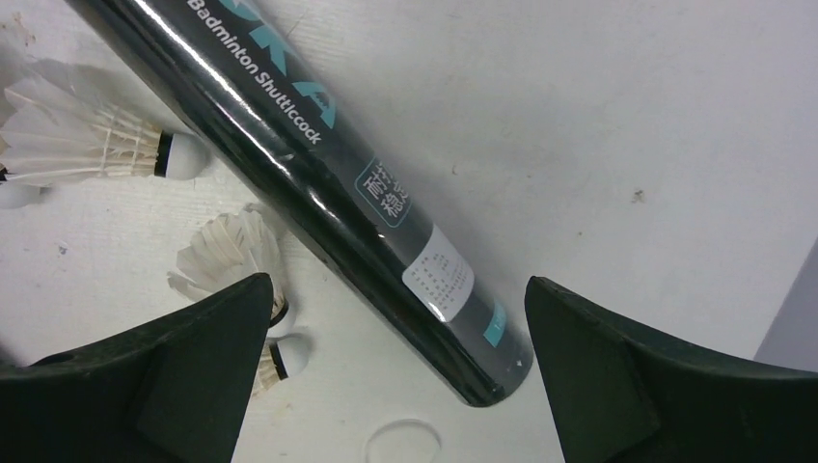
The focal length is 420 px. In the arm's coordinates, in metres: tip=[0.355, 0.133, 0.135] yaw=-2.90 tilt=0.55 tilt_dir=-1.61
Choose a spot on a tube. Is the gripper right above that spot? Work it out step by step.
Tube: pixel (208, 53)
Spot straight below the gripper: (375, 218)
Error right in the image ≈ -0.070 m
Error up in the image ≈ 0.079 m
Image right, in the arm's axes = (cos(yaw), sin(yaw)) = (cos(-2.90), sin(-2.90)) = (-0.971, -0.239)
Image up, in the arm's axes = (-sin(yaw), cos(yaw)) = (0.239, -0.971)
Move = error right × image right + error up × image up = -0.070 × (-0.971, -0.239) + 0.079 × (0.239, -0.971) = (0.087, -0.060) m
New position = tip + move = (0.355, 0.133) + (0.087, -0.060) = (0.442, 0.073) m
Length of the move = √(0.087² + (-0.060)²) = 0.106 m
Lined up (within 0.02 m)? 0.106 ≥ 0.02, so no
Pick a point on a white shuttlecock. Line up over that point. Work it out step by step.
White shuttlecock: pixel (75, 139)
Spot straight below the gripper: (375, 218)
Error right in the image ≈ -0.142 m
Error up in the image ≈ 0.041 m
Image right, in the arm's axes = (cos(yaw), sin(yaw)) = (cos(-2.90), sin(-2.90)) = (-0.971, -0.239)
Image up, in the arm's axes = (-sin(yaw), cos(yaw)) = (0.239, -0.971)
Move = error right × image right + error up × image up = -0.142 × (-0.971, -0.239) + 0.041 × (0.239, -0.971) = (0.148, -0.006) m
New position = tip + move = (0.355, 0.133) + (0.148, -0.006) = (0.503, 0.127) m
Length of the move = √(0.148² + (-0.006)²) = 0.148 m
Lined up already (within 0.02 m)? 0.148 ≥ 0.02, so no
